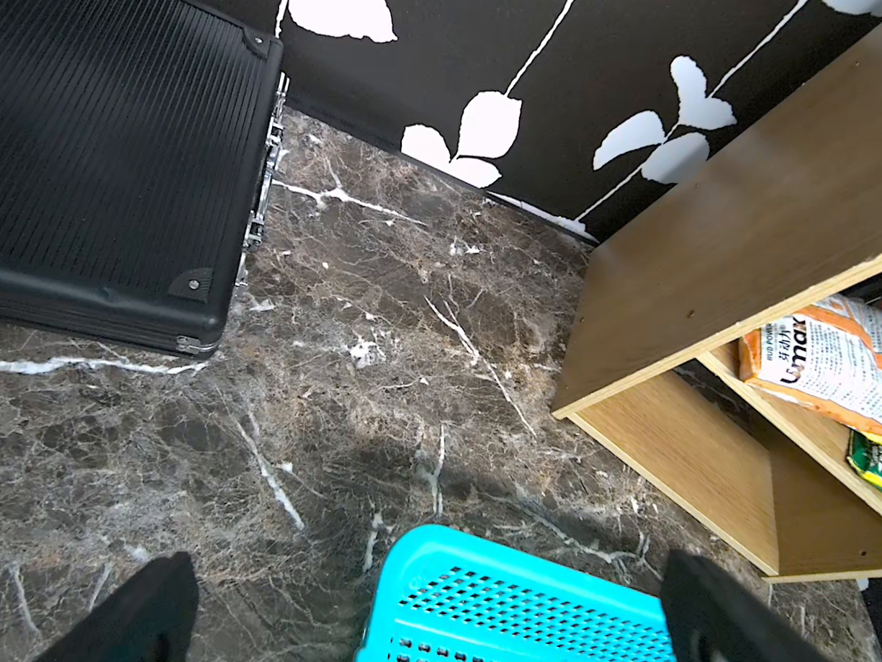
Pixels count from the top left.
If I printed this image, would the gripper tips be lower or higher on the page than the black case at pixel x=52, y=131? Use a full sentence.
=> The gripper tips are lower in the image.
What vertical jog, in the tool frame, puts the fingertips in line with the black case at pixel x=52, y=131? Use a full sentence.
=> From the hand camera's perspective, the black case is offset from the gripper centerline by 3.9 cm up.
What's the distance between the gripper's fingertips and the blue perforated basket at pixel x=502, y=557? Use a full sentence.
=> The Euclidean distance from the gripper fingertips to the blue perforated basket is 19.8 cm.
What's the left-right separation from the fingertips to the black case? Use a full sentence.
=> The left/right displacement of the black case relative to the tool tip is 24.7 cm left.
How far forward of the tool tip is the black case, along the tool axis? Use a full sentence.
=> For the fingertips to be even with the black case, the arm must advance 26.7 cm.
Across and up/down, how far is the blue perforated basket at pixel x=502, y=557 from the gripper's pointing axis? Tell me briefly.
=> Shift 3.9 cm right and 15.3 cm down.
